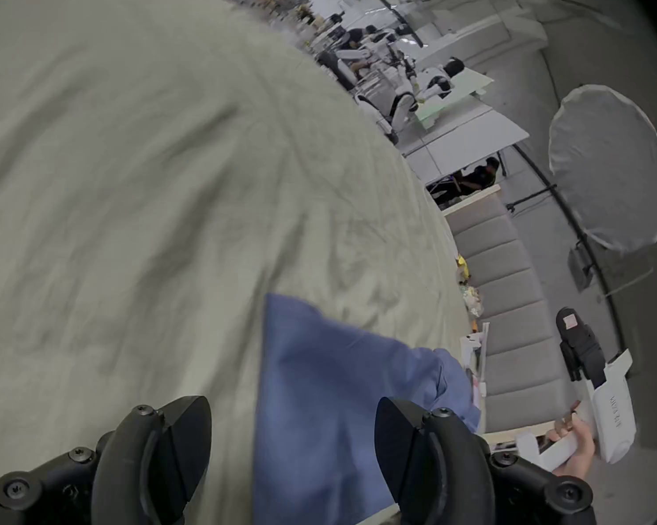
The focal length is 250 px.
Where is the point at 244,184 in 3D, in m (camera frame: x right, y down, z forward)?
(-0.062, -0.061, 0.178)

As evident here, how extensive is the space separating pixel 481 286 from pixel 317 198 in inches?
41.48

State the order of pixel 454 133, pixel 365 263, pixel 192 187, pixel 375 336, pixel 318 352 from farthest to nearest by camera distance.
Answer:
pixel 454 133 > pixel 365 263 > pixel 375 336 > pixel 318 352 > pixel 192 187

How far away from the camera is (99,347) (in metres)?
0.07

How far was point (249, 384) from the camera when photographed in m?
0.12

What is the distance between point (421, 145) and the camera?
10.851ft

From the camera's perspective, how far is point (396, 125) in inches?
106.18

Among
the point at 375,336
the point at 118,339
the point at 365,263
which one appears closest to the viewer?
the point at 118,339

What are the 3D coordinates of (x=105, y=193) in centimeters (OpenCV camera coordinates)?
(-11.2, -3.9, 9.2)

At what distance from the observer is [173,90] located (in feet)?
0.51

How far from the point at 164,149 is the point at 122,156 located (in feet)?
0.10

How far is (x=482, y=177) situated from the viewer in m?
3.59

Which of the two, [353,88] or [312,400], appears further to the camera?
[353,88]

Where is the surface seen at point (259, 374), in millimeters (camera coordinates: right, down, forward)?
(-38, 64, 130)

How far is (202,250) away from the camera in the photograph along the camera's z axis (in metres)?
0.13

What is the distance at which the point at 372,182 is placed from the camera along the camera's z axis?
1.488ft

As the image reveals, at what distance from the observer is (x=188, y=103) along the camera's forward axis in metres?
0.16

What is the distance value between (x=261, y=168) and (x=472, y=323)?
1013 millimetres

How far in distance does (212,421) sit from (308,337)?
84 millimetres

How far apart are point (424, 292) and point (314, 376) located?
35.9 centimetres

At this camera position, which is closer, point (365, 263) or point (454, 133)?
point (365, 263)

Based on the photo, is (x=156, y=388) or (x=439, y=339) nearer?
(x=156, y=388)

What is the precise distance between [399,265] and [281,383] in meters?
0.30
